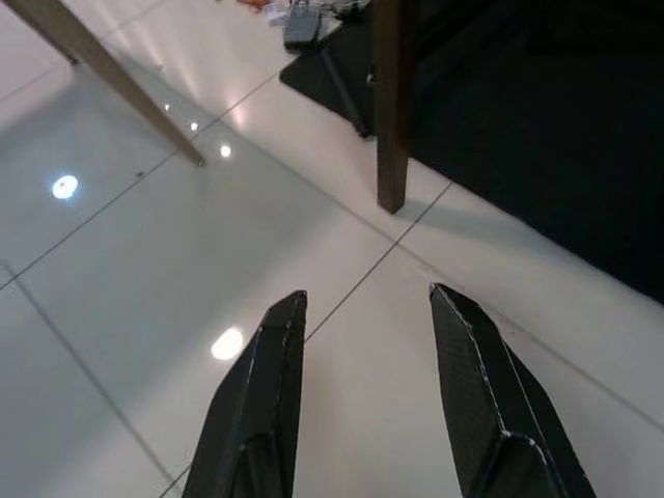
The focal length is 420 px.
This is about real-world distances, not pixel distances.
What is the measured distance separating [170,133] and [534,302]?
0.81 m

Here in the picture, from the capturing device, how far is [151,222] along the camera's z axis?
0.95 m

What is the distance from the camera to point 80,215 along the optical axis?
0.98m

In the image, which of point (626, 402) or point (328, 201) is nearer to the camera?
point (626, 402)

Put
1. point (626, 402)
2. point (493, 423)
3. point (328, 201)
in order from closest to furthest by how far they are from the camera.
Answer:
point (493, 423) → point (626, 402) → point (328, 201)

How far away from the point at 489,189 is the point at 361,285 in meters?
0.34

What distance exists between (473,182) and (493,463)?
0.88 meters

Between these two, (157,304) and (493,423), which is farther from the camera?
(157,304)

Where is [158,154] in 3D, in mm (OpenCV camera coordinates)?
(-442, -232, 1056)

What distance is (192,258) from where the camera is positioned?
34.97 inches

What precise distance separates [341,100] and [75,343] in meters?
0.80

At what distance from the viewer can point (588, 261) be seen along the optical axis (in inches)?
32.69

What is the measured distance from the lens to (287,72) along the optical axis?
3.745ft

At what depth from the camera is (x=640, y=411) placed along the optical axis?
2.375 ft

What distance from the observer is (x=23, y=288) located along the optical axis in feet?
2.96

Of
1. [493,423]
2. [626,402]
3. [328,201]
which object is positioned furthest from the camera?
[328,201]

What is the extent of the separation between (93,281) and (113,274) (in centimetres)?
4.3

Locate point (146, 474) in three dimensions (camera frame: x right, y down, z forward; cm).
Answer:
(-31.9, 38.4, 71.3)

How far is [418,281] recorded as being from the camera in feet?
2.72

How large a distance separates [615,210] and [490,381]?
3.118 ft

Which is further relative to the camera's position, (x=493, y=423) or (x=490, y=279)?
(x=490, y=279)

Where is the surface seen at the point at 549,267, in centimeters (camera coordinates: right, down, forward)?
(42.0, 3.9, 83.4)

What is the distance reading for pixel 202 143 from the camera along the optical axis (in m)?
1.05
